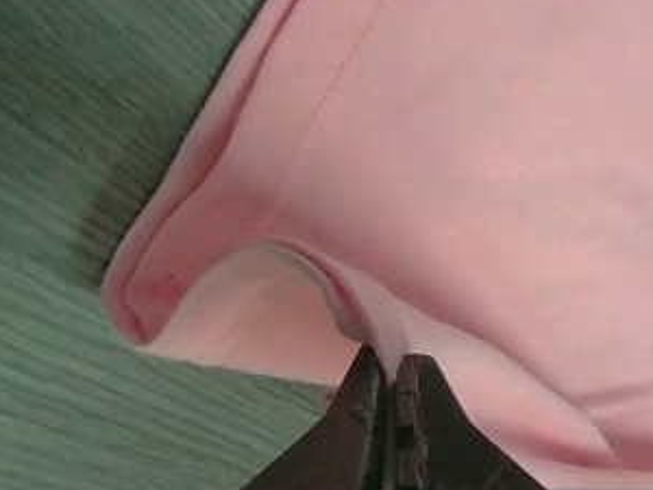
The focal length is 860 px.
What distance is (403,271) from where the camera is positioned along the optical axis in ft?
0.733

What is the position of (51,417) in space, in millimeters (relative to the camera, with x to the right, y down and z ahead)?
(-57, 36, 183)

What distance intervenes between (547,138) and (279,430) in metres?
0.109

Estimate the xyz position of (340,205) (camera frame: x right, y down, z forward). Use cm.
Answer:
(0.4, -0.9, 20.1)

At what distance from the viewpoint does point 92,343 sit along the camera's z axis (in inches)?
7.09

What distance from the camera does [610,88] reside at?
243 mm

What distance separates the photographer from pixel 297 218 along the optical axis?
7.69 inches

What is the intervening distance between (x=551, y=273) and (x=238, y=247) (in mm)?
122

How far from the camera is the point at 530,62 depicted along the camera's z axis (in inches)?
8.60

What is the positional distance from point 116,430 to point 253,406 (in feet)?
0.120

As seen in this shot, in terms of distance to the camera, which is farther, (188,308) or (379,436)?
(188,308)

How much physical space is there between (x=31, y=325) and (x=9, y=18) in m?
0.059

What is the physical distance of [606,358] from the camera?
31.3cm

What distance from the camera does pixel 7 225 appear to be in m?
0.158

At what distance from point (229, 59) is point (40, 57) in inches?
1.42

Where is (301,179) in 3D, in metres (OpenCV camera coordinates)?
(-0.005, -0.014, 0.191)

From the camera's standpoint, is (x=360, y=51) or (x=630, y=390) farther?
(x=630, y=390)

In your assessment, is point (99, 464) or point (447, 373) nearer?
point (99, 464)

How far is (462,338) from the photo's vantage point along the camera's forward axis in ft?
0.797

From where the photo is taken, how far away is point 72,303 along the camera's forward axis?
173 mm

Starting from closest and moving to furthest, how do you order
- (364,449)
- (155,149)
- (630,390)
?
(364,449) → (155,149) → (630,390)

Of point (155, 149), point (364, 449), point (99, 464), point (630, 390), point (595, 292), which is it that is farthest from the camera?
point (630, 390)
